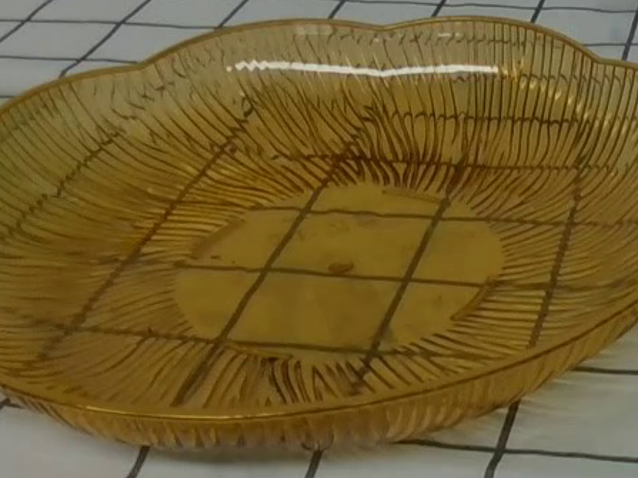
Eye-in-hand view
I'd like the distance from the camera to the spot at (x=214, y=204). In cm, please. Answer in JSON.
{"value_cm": 48.6}

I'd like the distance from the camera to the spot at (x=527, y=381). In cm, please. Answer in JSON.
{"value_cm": 33.4}

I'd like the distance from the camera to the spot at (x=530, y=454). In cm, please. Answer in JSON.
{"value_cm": 34.5}

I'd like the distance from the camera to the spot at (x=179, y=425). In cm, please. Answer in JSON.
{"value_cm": 33.2}

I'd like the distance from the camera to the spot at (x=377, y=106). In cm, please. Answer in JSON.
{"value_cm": 50.6}

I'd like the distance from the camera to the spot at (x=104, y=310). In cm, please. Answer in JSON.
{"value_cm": 43.8}

